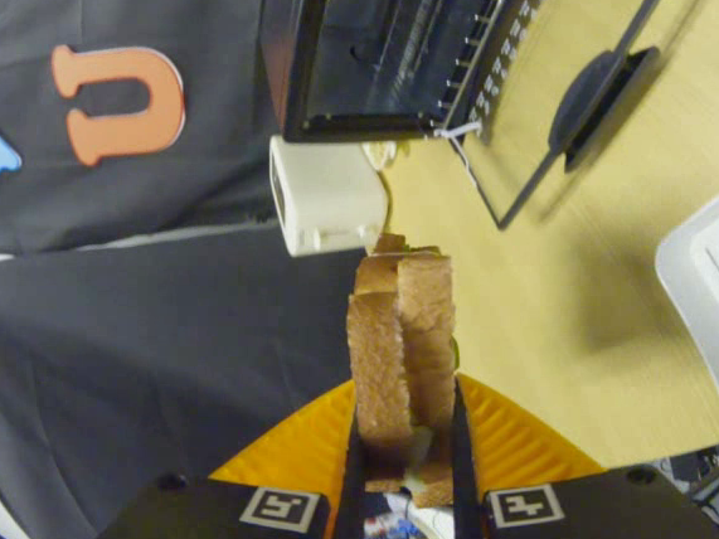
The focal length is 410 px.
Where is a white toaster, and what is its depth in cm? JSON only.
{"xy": [324, 197], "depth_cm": 54.0}
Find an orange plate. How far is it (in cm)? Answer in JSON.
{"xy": [526, 442], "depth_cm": 9.1}
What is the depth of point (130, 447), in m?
0.564
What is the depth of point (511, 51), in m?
0.309
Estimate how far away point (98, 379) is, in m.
0.631
